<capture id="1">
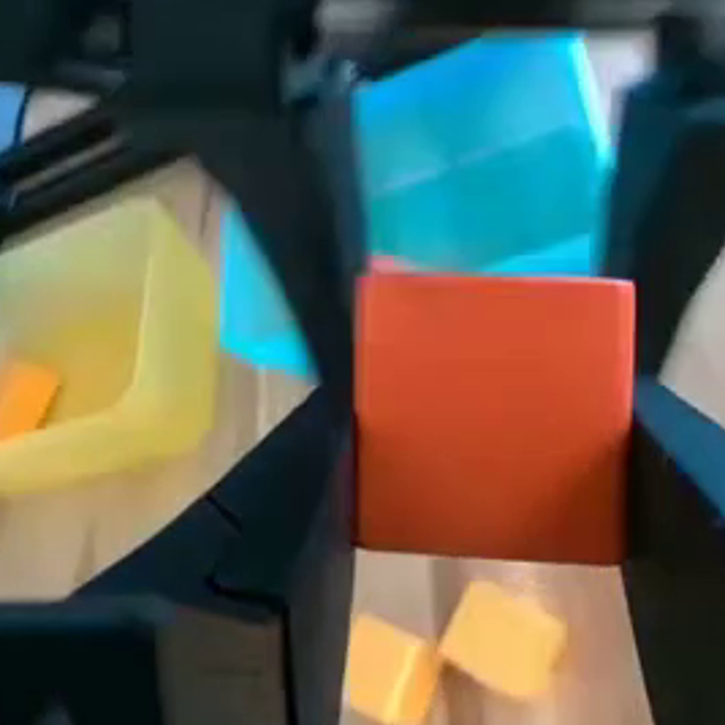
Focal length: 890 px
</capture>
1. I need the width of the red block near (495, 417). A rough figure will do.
About 3 cm.
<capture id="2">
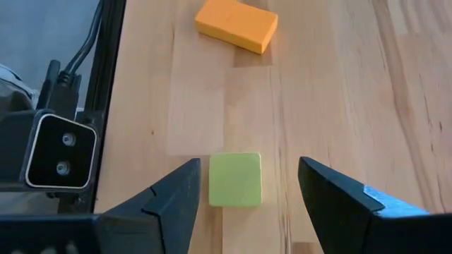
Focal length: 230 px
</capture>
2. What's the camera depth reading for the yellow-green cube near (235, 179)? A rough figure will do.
About 13 cm.
